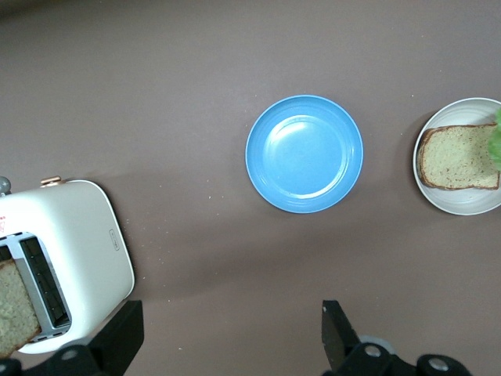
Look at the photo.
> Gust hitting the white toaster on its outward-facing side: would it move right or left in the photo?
Right.
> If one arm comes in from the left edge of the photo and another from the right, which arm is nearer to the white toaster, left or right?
Left.
